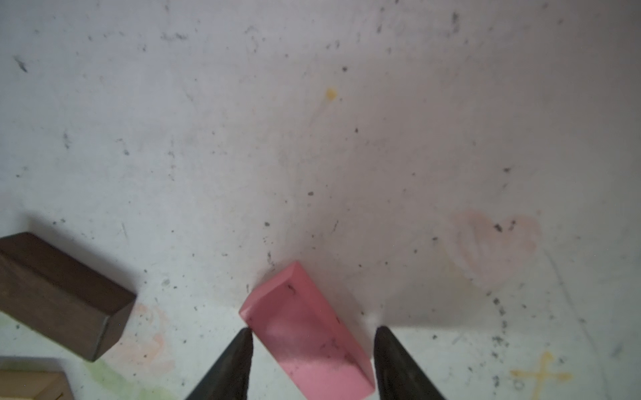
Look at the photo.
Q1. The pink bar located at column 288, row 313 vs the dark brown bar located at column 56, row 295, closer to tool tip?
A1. pink bar

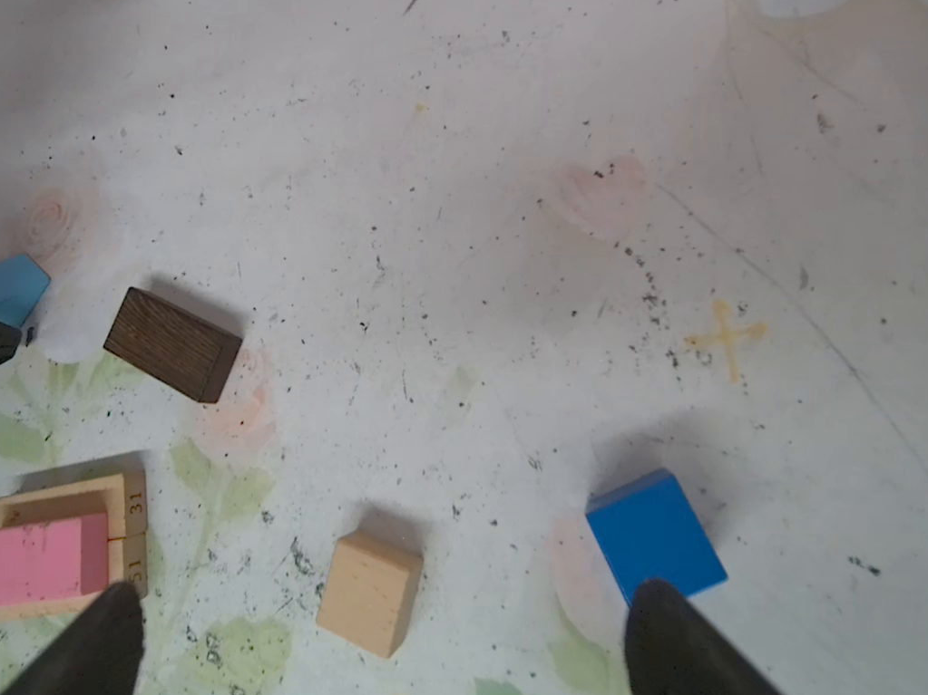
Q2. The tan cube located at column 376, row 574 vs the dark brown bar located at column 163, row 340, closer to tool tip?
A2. tan cube

